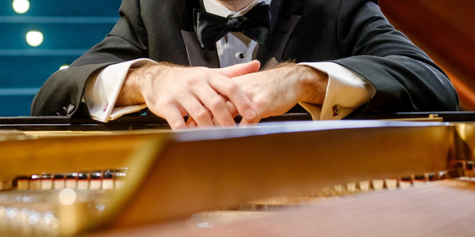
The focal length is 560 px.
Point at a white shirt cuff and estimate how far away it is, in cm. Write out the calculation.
Pixel: (339, 92)
Endpoints: (307, 110), (365, 78)
Size in the image = √((365 − 307)² + (110 − 78)²) = 66 px
Physical size ≈ 9.5 cm
Depth = focal length × physical size / size in the image = 560 × 9.5 / 66 = 80.6 cm
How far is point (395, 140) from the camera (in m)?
0.532
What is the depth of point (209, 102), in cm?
69.1
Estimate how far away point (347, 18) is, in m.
1.137
